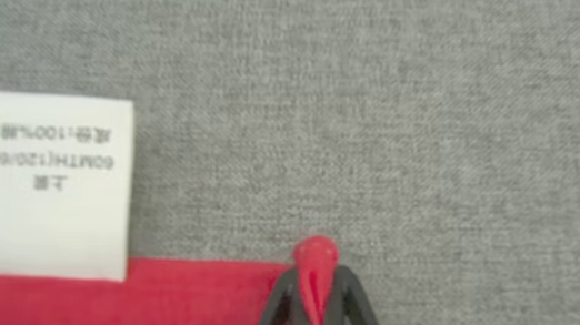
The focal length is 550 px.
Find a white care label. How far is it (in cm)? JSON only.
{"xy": [51, 194], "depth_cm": 9.9}
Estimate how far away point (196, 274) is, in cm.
10.4
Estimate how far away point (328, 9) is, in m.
0.131
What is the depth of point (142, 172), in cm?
11.2
